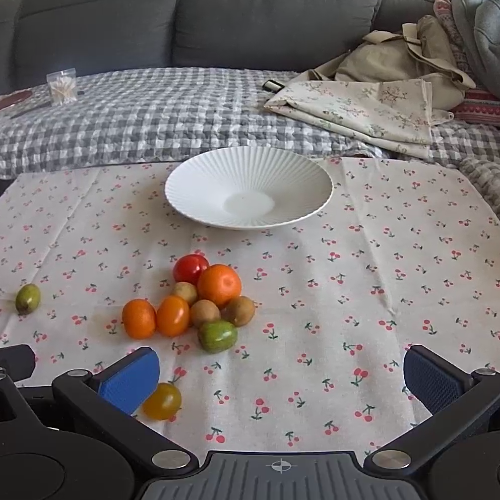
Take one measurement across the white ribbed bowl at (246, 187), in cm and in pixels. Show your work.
Real span ~ 21.3 cm
Edges: (165, 187), (332, 187)
Span in pixels = 332 - 165 = 167 px
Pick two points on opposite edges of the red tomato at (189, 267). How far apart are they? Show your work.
Real span ~ 3.3 cm
Edges: (180, 281), (199, 254)
Span in pixels = sqrt((199 - 180)**2 + (281 - 254)**2) = 33 px
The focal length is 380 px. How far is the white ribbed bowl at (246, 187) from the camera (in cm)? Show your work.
Distance = focal length * real span / span in pixels = 380 * 21.3 / 167 = 48.5 cm
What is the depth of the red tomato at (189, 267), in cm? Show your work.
Distance = focal length * real span / span in pixels = 380 * 3.3 / 33 = 38.0 cm
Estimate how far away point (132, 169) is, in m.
0.572
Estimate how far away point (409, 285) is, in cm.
39.3
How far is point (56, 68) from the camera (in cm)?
92.3
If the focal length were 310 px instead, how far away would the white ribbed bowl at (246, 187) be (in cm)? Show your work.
Distance = focal length * real span / span in pixels = 310 * 21.3 / 167 = 39.5 cm
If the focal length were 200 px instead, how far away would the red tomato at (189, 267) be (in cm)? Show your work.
Distance = focal length * real span / span in pixels = 200 * 3.3 / 33 = 20.0 cm
